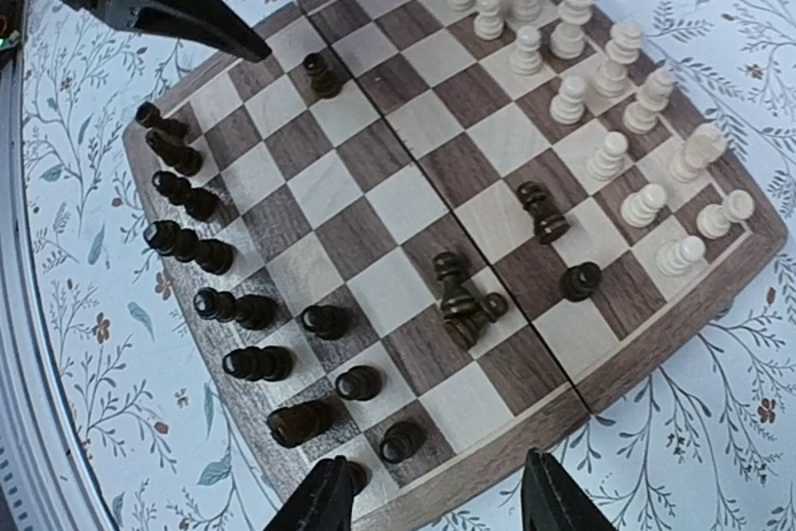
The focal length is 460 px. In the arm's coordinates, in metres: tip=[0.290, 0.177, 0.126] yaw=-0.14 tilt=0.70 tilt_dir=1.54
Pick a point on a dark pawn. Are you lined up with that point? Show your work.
Dark pawn: pixel (320, 74)
Going straight down, the gripper lands at: (455, 420)
Error right in the picture ≈ -0.058 m
Error up in the picture ≈ 0.163 m
Picture right, in the arm's axes = (cos(yaw), sin(yaw)) = (cos(-0.14), sin(-0.14)) = (0.990, -0.140)
Picture up, in the arm's axes = (-sin(yaw), cos(yaw)) = (0.140, 0.990)
Move = error right × picture right + error up × picture up = -0.058 × (0.990, -0.140) + 0.163 × (0.140, 0.990) = (-0.035, 0.169) m
New position = tip + move = (0.290, 0.177) + (-0.035, 0.169) = (0.255, 0.346) m
Length of the move = √((-0.035)² + 0.169²) = 0.173 m
Lined up (within 0.02 m)? 0.173 ≥ 0.02, so no
